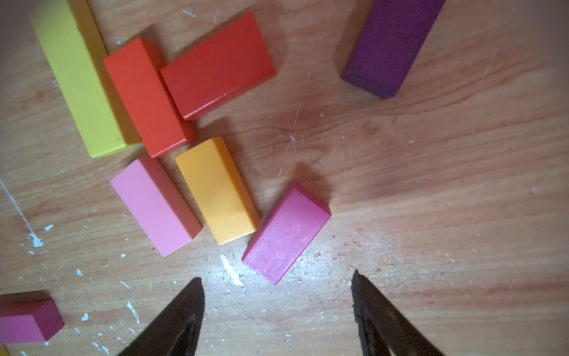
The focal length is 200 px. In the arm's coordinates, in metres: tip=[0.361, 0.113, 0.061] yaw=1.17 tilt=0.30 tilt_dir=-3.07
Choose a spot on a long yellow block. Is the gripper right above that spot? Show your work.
Long yellow block: at (64, 25)
Where the gripper would land: (287, 248)
Error right in the image ≈ -0.134 m
Error up in the image ≈ 0.125 m
Image right, in the arm's axes = (cos(yaw), sin(yaw)) = (cos(1.17), sin(1.17)) = (0.390, 0.921)
Image up, in the arm's axes = (-sin(yaw), cos(yaw)) = (-0.921, 0.390)
Move = error right × image right + error up × image up = -0.134 × (0.390, 0.921) + 0.125 × (-0.921, 0.390) = (-0.167, -0.075) m
New position = tip + move = (0.361, 0.113) + (-0.167, -0.075) = (0.194, 0.038) m
Distance to move = √((-0.167)² + (-0.075)²) = 0.183 m
Lined up (within 0.02 m)? 0.183 ≥ 0.02, so no
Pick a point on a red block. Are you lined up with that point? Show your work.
Red block: at (228, 64)
Where the gripper would land: (287, 248)
Error right in the image ≈ -0.033 m
Error up in the image ≈ 0.101 m
Image right, in the arm's axes = (cos(yaw), sin(yaw)) = (cos(1.17), sin(1.17)) = (0.390, 0.921)
Image up, in the arm's axes = (-sin(yaw), cos(yaw)) = (-0.921, 0.390)
Move = error right × image right + error up × image up = -0.033 × (0.390, 0.921) + 0.101 × (-0.921, 0.390) = (-0.106, 0.009) m
New position = tip + move = (0.361, 0.113) + (-0.106, 0.009) = (0.255, 0.122) m
Distance to move = √((-0.106)² + 0.009²) = 0.106 m
Lined up (within 0.02 m)? 0.106 ≥ 0.02, so no
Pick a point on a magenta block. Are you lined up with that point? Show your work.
Magenta block: at (301, 215)
Where the gripper would land: (287, 248)
Error right in the image ≈ 0.008 m
Error up in the image ≈ 0.021 m
Image right, in the arm's axes = (cos(yaw), sin(yaw)) = (cos(1.17), sin(1.17)) = (0.390, 0.921)
Image up, in the arm's axes = (-sin(yaw), cos(yaw)) = (-0.921, 0.390)
Move = error right × image right + error up × image up = 0.008 × (0.390, 0.921) + 0.021 × (-0.921, 0.390) = (-0.016, 0.016) m
New position = tip + move = (0.361, 0.113) + (-0.016, 0.016) = (0.345, 0.129) m
Distance to move = √((-0.016)² + 0.016²) = 0.023 m
Lined up (within 0.02 m)? 0.023 ≥ 0.02, so no
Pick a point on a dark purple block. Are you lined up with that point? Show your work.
Dark purple block: at (400, 21)
Where the gripper would land: (287, 248)
Error right in the image ≈ 0.054 m
Error up in the image ≈ 0.117 m
Image right, in the arm's axes = (cos(yaw), sin(yaw)) = (cos(1.17), sin(1.17)) = (0.390, 0.921)
Image up, in the arm's axes = (-sin(yaw), cos(yaw)) = (-0.921, 0.390)
Move = error right × image right + error up × image up = 0.054 × (0.390, 0.921) + 0.117 × (-0.921, 0.390) = (-0.087, 0.095) m
New position = tip + move = (0.361, 0.113) + (-0.087, 0.095) = (0.274, 0.208) m
Distance to move = √((-0.087)² + 0.095²) = 0.129 m
Lined up (within 0.02 m)? 0.129 ≥ 0.02, so no
